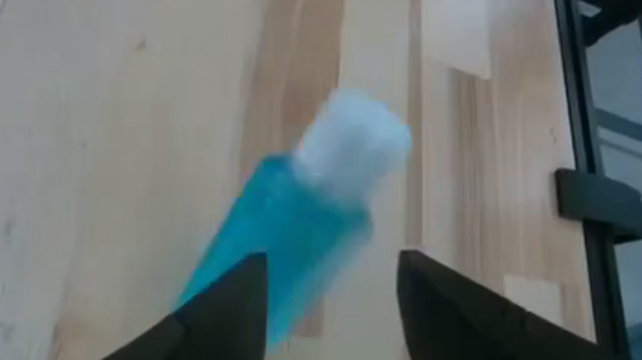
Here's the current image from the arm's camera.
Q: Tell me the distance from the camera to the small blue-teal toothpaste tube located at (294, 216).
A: 10.8 cm
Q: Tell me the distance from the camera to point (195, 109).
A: 18.5 cm
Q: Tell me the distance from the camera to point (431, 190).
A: 22.0 cm
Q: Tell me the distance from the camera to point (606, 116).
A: 166.6 cm
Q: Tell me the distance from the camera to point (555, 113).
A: 27.2 cm
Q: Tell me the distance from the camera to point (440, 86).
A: 24.2 cm
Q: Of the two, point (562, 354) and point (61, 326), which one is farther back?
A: point (61, 326)
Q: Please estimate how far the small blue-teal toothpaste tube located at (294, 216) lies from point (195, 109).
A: 9.5 cm
